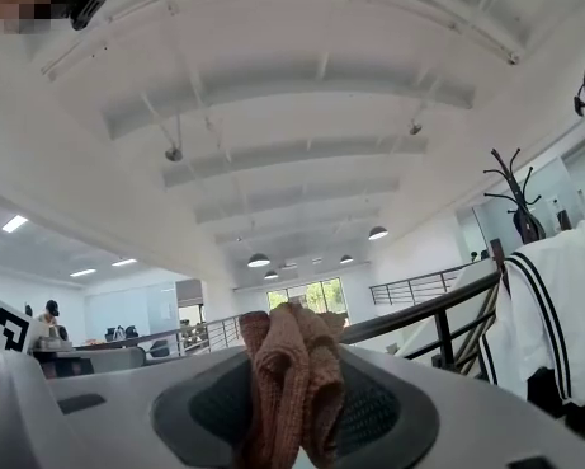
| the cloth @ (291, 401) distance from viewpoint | 0.06 meters |
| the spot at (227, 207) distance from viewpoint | 4.56 meters |
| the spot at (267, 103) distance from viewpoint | 2.49 meters |
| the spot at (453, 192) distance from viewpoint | 3.35 meters |
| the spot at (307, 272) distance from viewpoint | 7.18 meters |
